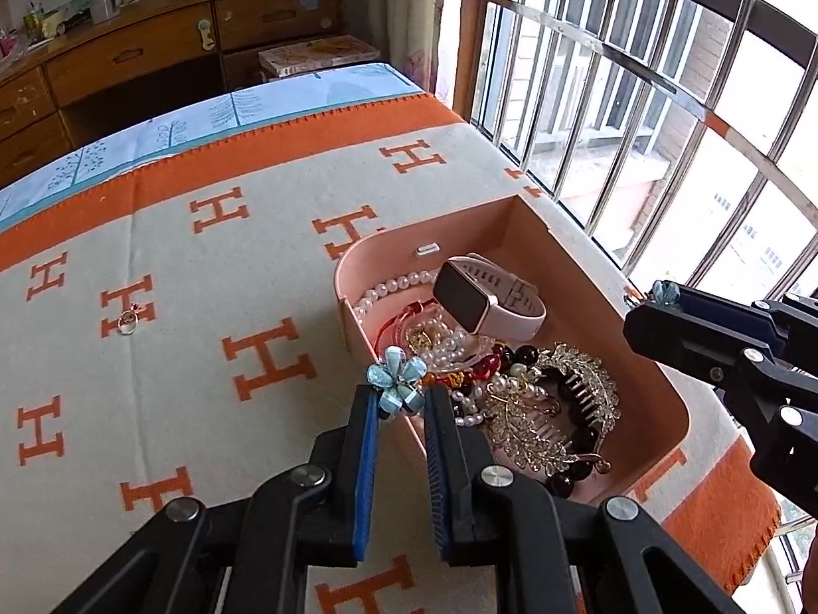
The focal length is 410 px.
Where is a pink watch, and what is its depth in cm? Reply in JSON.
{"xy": [488, 294], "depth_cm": 19.7}
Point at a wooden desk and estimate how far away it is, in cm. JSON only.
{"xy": [131, 44], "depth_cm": 73.5}
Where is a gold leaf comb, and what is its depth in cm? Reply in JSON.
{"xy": [561, 410], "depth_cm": 19.7}
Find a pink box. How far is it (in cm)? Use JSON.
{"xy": [654, 375], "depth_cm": 17.5}
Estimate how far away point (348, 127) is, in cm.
38.2
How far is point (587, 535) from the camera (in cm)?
6.3
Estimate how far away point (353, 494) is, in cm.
7.5
